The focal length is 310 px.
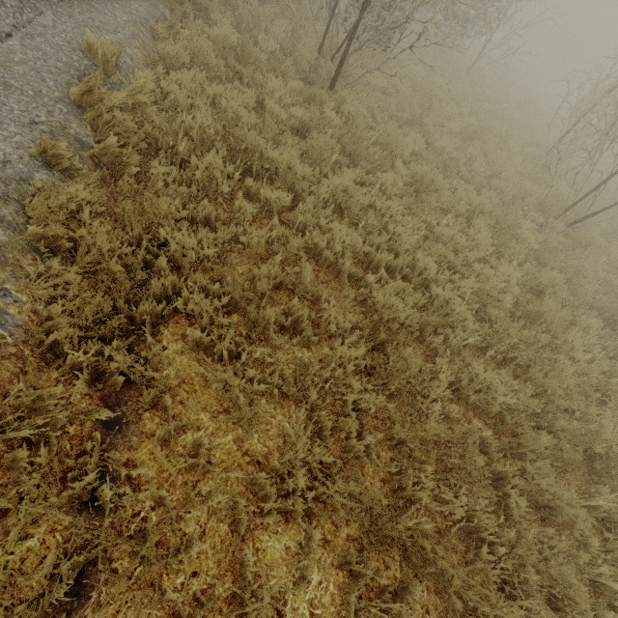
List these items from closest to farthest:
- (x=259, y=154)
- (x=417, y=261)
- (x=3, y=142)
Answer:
1. (x=3, y=142)
2. (x=259, y=154)
3. (x=417, y=261)

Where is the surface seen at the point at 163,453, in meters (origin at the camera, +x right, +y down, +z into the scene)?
(-1.20, 1.19, 2.55)

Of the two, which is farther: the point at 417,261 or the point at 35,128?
the point at 417,261

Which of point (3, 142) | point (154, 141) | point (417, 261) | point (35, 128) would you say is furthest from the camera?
point (417, 261)

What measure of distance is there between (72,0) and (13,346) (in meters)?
5.93

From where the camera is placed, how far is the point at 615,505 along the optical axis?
3.45m

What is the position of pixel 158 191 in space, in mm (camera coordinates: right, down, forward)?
(-1815, -1418, 3734)

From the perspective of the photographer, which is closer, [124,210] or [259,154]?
[124,210]

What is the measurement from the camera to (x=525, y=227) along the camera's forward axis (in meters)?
7.06

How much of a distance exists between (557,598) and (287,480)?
3014mm

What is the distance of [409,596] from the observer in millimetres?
2539

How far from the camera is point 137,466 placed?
2387 millimetres

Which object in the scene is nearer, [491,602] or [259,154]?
[491,602]

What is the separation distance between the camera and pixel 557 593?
2889 mm

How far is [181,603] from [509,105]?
909 inches

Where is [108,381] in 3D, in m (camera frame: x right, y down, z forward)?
(-1.69, 0.61, 2.60)

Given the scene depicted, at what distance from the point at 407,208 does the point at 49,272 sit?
5447 millimetres

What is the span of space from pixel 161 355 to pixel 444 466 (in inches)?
125

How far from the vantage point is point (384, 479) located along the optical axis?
10.4 ft

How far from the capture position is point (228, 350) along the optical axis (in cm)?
302

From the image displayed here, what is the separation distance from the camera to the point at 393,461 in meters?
3.31

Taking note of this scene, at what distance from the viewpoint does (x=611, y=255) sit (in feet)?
29.4
